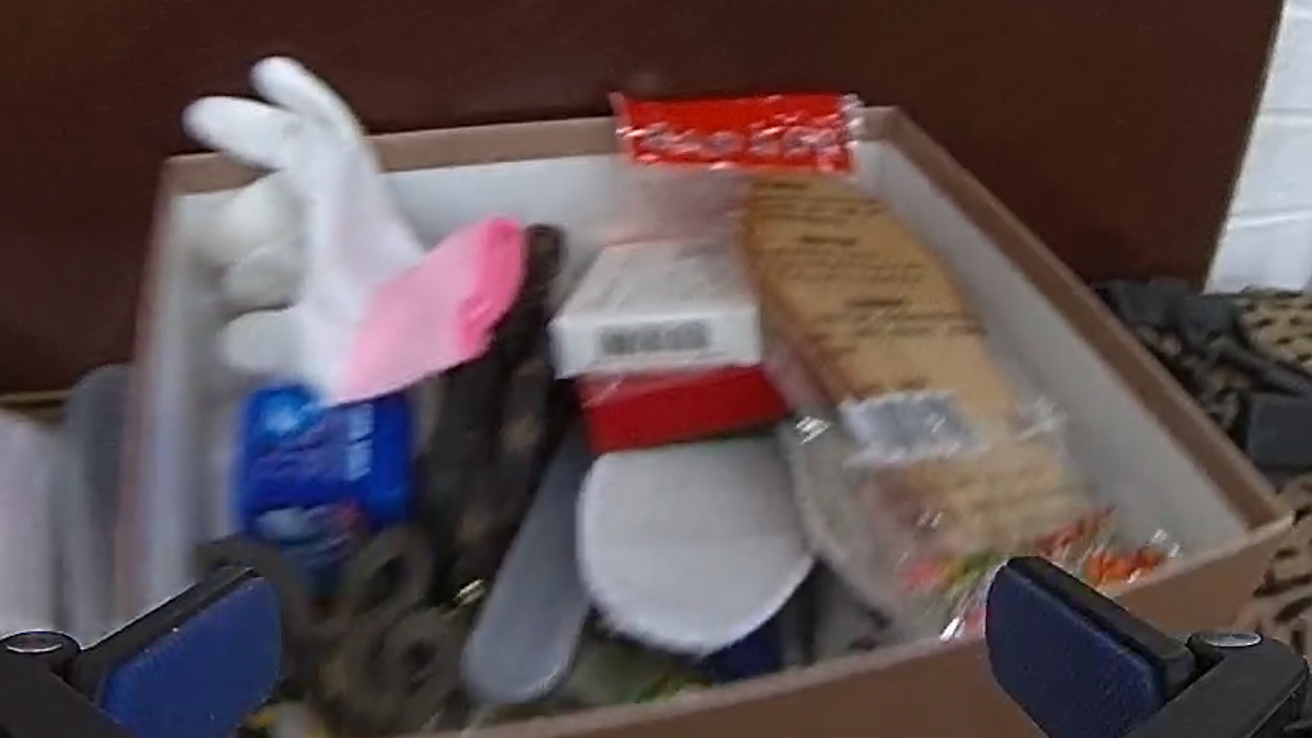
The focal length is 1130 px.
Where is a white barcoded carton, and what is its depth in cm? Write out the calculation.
Pixel: (669, 320)
Opposite edges: (558, 313), (753, 299)
Size in the image = sqrt((753 - 558)**2 + (313 - 299)**2) = 196 px
Real size ~ 6.5 cm
Depth = focal length * real size / size in the image = 1130 * 6.5 / 196 = 37.5 cm
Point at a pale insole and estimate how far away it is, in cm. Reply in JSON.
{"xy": [689, 540], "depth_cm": 32.6}
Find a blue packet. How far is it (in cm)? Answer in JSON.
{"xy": [323, 459], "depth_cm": 33.7}
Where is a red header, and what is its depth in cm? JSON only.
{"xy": [743, 137], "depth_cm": 44.6}
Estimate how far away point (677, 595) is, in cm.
30.2
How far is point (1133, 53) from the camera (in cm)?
51.2
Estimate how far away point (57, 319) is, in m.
0.418
